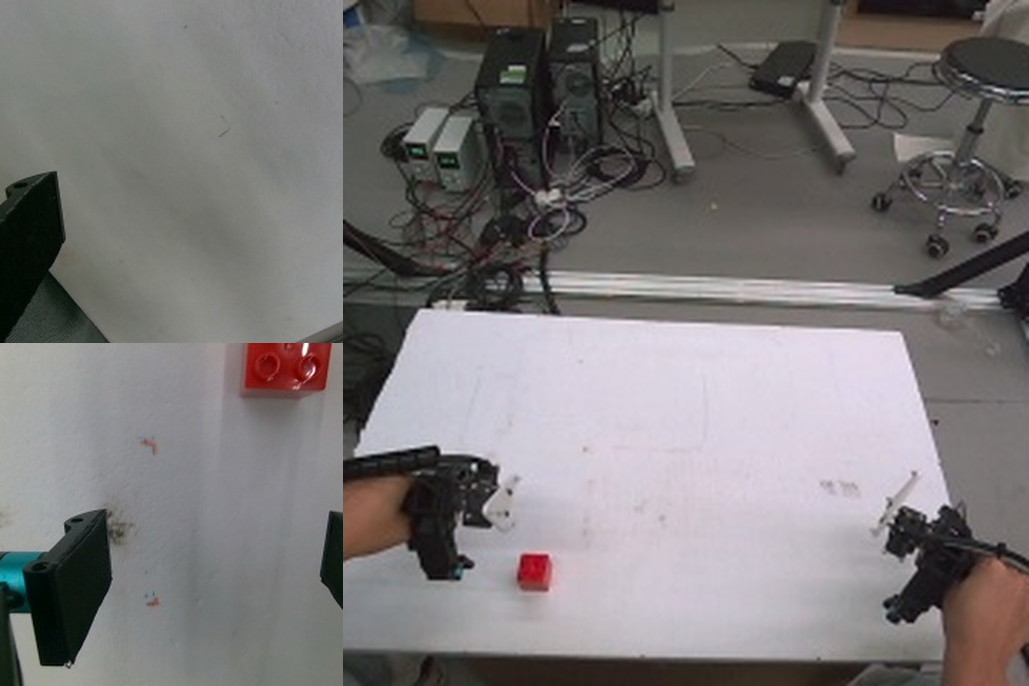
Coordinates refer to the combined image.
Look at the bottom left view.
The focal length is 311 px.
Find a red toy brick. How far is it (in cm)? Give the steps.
Position in the image: (286, 368)
Edge pixels: (245, 368), (328, 368)
Span in the image = 328 - 245 = 83 px
Actual span ≈ 3.2 cm
Distance from the camera = focal length × actual span / span in the image = 311 × 3.2 / 83 = 12.0 cm
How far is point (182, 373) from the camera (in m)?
0.162
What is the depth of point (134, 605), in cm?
20.3
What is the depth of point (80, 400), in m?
0.172
